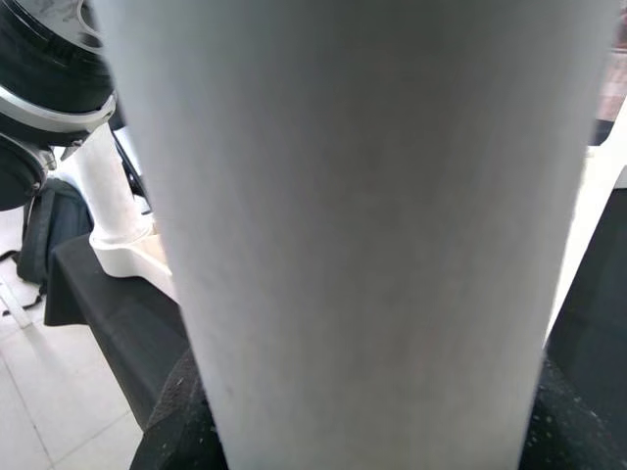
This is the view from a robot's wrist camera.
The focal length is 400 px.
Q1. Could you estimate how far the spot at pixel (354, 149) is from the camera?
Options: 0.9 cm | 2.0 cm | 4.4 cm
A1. 4.4 cm

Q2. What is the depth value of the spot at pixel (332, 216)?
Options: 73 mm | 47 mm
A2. 47 mm

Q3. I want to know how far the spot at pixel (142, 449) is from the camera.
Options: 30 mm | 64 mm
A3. 64 mm

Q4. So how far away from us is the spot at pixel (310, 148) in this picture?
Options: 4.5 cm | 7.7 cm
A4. 4.5 cm

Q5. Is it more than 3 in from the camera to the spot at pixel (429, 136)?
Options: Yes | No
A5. No

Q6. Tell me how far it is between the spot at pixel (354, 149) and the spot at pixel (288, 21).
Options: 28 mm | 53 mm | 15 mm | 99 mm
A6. 15 mm

